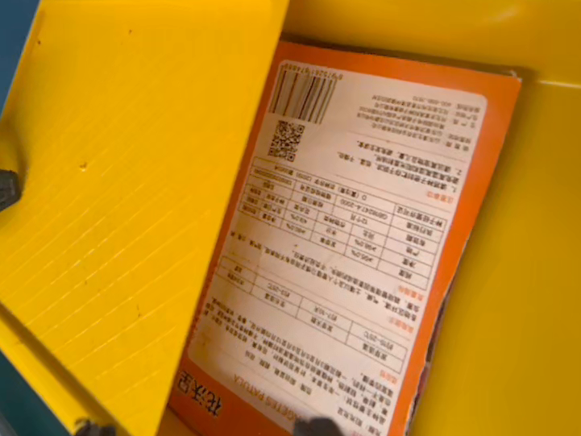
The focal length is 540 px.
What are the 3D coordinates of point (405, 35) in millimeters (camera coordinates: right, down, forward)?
(40, -62, 201)

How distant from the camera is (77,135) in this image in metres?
0.257

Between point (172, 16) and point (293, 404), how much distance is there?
159 mm

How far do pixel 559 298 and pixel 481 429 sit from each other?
45 mm

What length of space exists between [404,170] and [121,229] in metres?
0.115

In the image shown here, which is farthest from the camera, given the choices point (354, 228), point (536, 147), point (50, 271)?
point (50, 271)

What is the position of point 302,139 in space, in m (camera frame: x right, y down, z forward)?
(0.004, -0.032, 0.234)

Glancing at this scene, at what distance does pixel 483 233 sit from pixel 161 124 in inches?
4.97

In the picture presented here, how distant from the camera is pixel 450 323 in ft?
0.658

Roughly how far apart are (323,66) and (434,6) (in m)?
0.062

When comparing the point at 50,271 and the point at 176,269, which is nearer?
the point at 176,269

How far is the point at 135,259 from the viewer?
215 millimetres

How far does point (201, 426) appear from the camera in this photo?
0.242m

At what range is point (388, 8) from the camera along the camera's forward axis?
18.8 centimetres

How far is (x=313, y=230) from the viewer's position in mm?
227

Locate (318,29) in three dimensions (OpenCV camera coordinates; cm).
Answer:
(1.0, -7.2, 22.1)

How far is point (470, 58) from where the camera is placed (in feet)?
0.666

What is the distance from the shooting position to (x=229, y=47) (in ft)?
0.674

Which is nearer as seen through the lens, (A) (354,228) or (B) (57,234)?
(A) (354,228)

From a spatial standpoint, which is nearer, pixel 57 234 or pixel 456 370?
pixel 456 370

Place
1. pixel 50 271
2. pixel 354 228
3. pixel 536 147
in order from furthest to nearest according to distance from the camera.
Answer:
pixel 50 271
pixel 354 228
pixel 536 147

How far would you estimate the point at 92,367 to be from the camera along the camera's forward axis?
0.216m

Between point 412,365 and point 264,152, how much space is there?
3.88 inches
